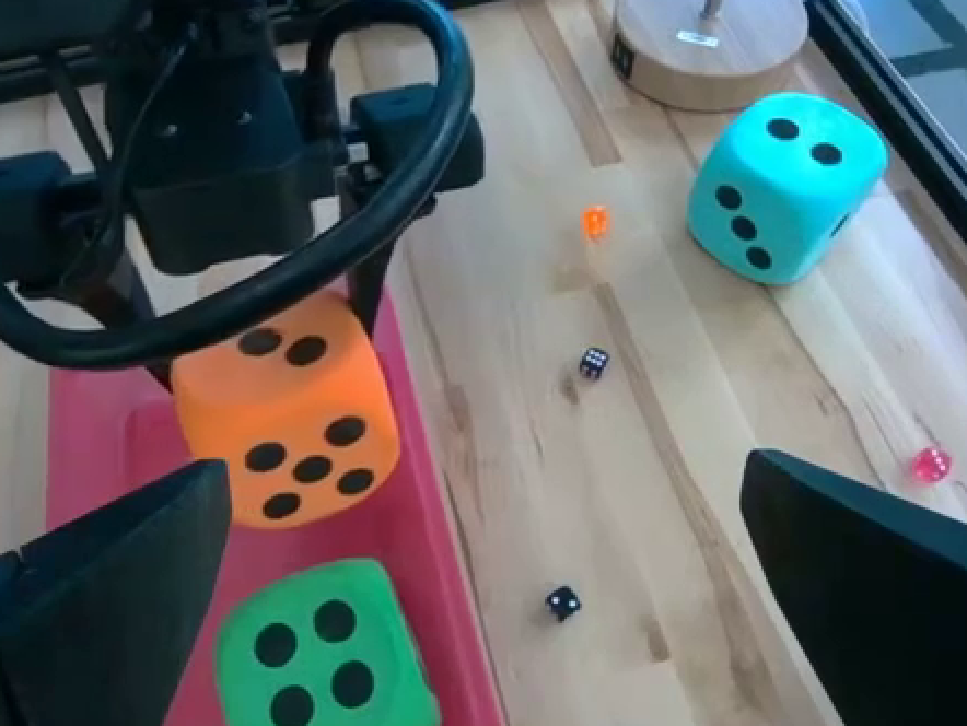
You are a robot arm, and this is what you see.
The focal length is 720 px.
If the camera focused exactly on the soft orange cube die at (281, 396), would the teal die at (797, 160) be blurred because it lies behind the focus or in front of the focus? behind the focus
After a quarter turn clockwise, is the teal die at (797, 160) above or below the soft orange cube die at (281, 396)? below
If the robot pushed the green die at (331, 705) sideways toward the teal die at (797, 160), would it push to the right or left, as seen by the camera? right
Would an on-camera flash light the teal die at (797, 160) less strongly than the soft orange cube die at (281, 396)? yes
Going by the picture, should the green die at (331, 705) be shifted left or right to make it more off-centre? left
